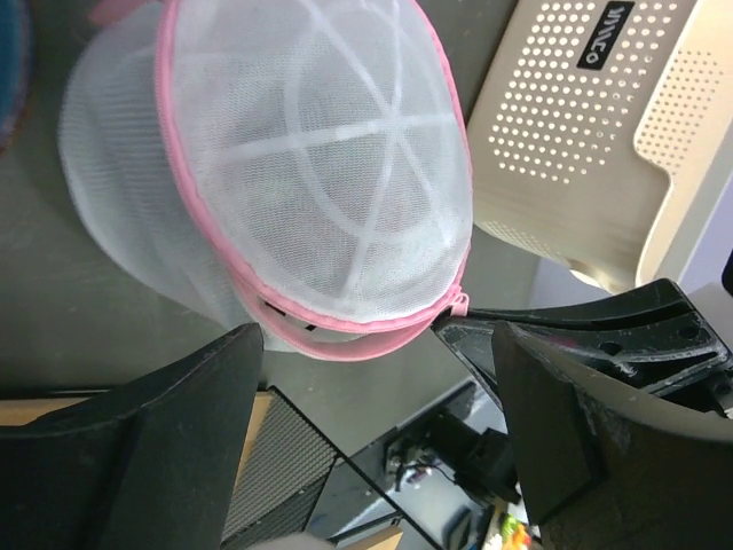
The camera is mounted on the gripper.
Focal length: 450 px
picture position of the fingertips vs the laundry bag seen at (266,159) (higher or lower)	Lower.
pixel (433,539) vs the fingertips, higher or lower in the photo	Lower.
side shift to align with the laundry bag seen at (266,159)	Left 36 millimetres.
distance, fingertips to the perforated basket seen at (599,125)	305 millimetres.
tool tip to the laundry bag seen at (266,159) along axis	43 millimetres.
